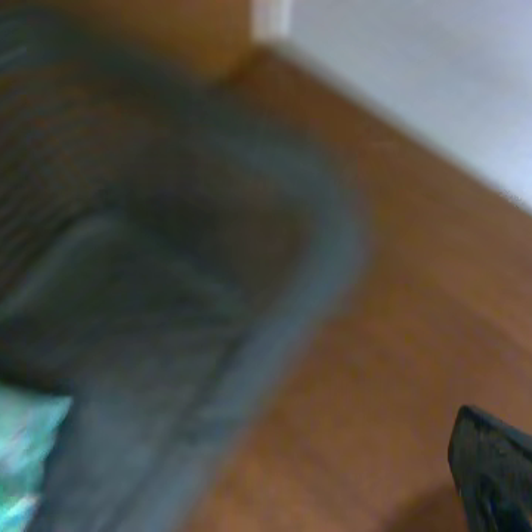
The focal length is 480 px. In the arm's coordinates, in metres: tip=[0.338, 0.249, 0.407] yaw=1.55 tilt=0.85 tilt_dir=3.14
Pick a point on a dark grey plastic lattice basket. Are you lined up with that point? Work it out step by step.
Dark grey plastic lattice basket: at (36, 185)
Where the gripper would land if lowered straight down: (220, 458)
Gap right in the picture ≈ -0.176 m
Gap up in the picture ≈ 0.235 m
Picture right, in the arm's axes = (cos(yaw), sin(yaw)) = (cos(1.55), sin(1.55)) = (0.021, 1.000)
Picture up, in the arm's axes = (-sin(yaw), cos(yaw)) = (-1.000, 0.021)
Move = gap right × picture right + gap up × picture up = -0.176 × (0.021, 1.000) + 0.235 × (-1.000, 0.021) = (-0.239, -0.171) m
New position = tip + move = (0.338, 0.249) + (-0.239, -0.171) = (0.099, 0.078) m
Length of the move = √((-0.239)² + (-0.171)²) = 0.294 m
Lined up (within 0.02 m)? 0.294 ≥ 0.02, so no
